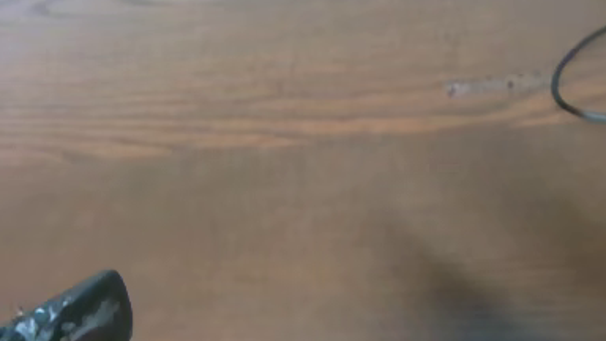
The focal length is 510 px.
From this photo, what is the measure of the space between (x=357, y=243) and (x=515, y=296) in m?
0.095

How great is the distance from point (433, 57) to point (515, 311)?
0.714 ft

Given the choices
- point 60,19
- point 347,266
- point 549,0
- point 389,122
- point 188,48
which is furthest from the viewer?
point 60,19

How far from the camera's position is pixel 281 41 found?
0.467m

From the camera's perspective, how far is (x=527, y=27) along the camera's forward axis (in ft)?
1.309

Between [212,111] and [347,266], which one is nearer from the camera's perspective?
[347,266]

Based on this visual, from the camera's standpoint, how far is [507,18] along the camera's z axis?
0.413m

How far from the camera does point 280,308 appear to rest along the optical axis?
301 millimetres

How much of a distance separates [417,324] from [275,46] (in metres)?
0.284

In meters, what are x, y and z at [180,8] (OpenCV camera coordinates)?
(-0.127, -0.170, 0.546)

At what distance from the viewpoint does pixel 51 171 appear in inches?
16.81

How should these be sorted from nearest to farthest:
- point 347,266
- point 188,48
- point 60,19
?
point 347,266, point 188,48, point 60,19

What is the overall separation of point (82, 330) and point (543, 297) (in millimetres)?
241

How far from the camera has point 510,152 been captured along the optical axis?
12.83 inches

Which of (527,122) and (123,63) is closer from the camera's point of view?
(527,122)

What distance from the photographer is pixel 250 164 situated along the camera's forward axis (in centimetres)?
37.8

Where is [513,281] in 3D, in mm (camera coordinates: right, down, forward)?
(115, 61, 273)

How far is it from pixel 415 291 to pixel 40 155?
326 millimetres

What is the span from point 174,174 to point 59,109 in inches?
6.26

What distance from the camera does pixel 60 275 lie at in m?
0.358

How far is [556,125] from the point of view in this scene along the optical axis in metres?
0.329

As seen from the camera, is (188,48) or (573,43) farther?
(188,48)

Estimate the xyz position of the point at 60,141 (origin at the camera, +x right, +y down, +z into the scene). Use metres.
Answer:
(-0.197, -0.025, 0.450)
